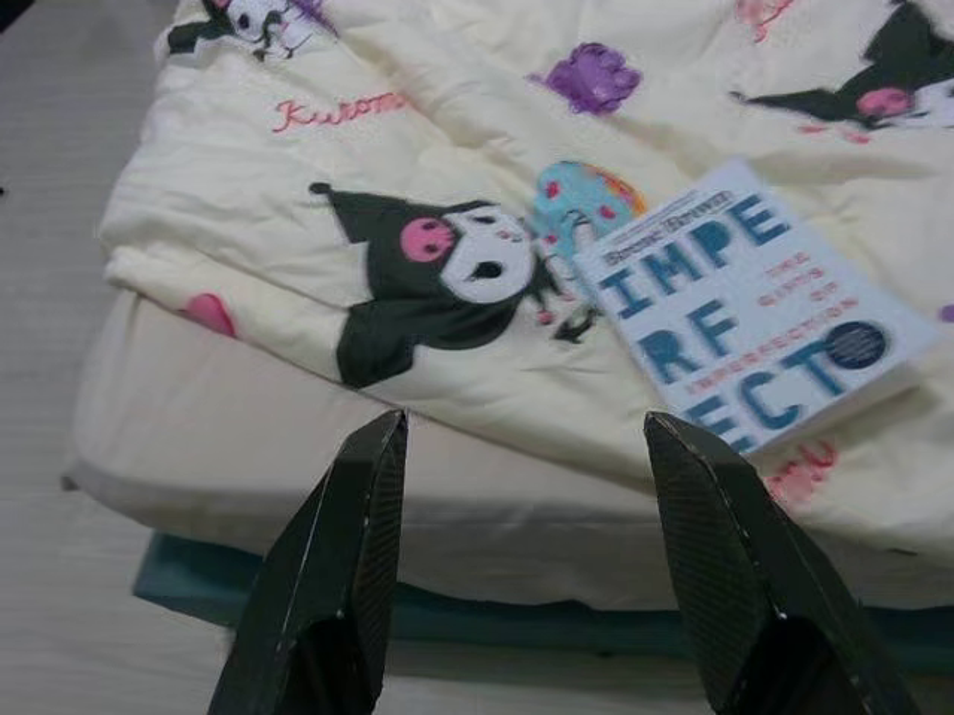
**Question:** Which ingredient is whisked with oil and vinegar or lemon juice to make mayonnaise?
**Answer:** Egg yolk

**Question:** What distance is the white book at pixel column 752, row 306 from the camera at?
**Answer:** 39.3 centimetres

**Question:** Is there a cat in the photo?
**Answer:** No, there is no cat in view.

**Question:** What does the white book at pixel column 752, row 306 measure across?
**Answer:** 14.4 centimetres

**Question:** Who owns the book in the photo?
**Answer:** I can't tell from the photo who owns it.

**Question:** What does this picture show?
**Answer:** A white book with blue lettering lies on a cream bedspread printed with cartoon characters, with two dark gripper fingers in the foreground.

